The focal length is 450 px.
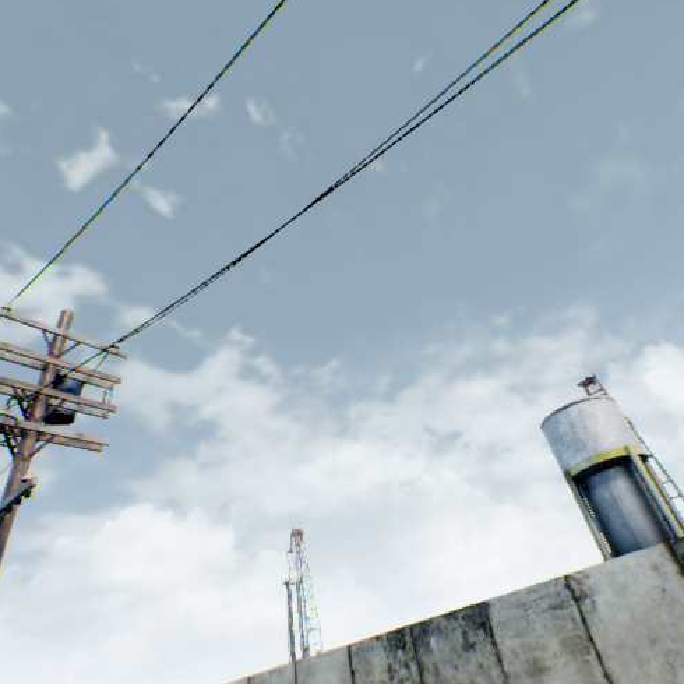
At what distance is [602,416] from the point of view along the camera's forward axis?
71.4ft

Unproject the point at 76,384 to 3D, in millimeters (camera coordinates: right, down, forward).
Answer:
(-4883, 807, 8788)

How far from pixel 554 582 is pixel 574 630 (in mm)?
505

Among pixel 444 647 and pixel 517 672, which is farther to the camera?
pixel 444 647

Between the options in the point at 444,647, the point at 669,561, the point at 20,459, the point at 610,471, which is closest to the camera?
the point at 669,561

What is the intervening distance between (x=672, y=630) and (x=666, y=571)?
555 millimetres

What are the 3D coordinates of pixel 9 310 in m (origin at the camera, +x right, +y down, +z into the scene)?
(-5.75, -0.54, 8.31)

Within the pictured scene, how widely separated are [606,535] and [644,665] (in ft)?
62.8

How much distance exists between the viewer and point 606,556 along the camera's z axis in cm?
1962

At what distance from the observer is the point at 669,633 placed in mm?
4559

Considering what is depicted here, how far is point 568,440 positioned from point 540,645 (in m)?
19.2

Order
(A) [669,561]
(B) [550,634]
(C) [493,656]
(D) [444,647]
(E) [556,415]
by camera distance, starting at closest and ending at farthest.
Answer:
(A) [669,561]
(B) [550,634]
(C) [493,656]
(D) [444,647]
(E) [556,415]

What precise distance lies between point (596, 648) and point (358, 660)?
11.7 feet

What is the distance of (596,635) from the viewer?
4.99 m

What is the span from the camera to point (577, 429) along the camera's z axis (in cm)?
2194

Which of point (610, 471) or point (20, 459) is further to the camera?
point (610, 471)

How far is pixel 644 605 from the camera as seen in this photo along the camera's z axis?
4.78m

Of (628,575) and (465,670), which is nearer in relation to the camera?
(628,575)

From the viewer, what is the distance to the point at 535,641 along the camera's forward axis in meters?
5.39

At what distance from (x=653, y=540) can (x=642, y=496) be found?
6.28ft

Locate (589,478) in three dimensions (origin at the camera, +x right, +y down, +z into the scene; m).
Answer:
(12.33, 6.78, 21.29)

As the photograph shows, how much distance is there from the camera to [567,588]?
535cm

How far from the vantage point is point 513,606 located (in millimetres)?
5706
